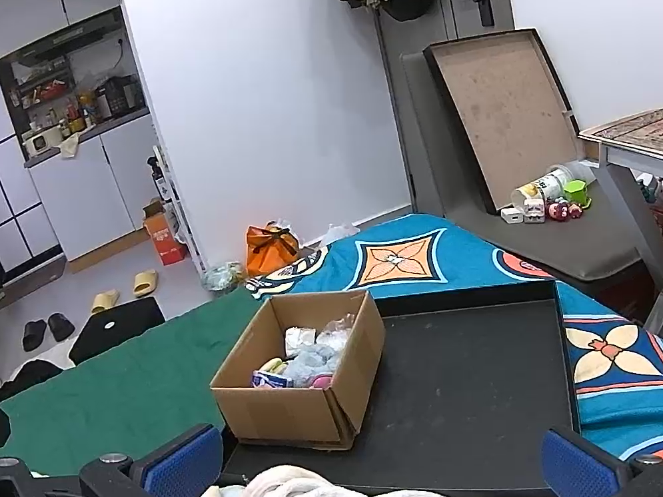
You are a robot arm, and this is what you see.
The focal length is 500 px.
**Question:** Suppose a sheet of paper hides the photo's right half. Would most of the blue patterned cloth at (x=645, y=396) be hidden?
**Answer:** yes

**Question:** The black tray at (x=471, y=387) gets reached by a sideways scan starting at the image centre if the scan goes which way, right or left?
**Answer:** right

